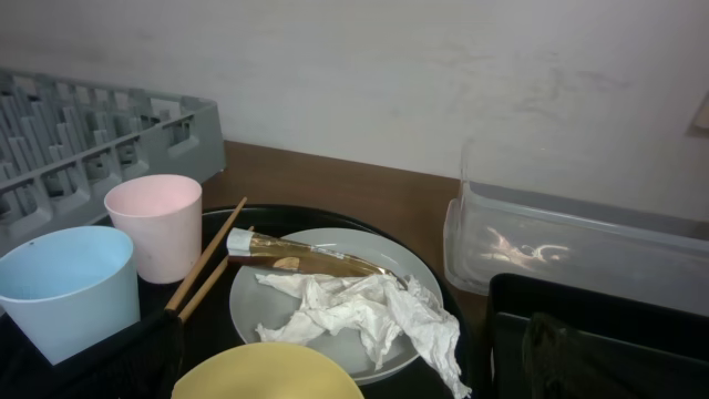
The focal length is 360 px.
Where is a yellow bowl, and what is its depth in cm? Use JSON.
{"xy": [264, 370], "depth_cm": 22.9}
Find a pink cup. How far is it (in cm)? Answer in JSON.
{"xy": [153, 204], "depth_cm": 33.8}
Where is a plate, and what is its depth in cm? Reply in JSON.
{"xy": [259, 305], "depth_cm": 32.2}
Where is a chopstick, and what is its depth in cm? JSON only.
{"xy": [188, 282], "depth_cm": 32.6}
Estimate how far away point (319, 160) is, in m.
0.639
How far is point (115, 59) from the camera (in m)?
0.664
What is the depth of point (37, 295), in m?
0.248
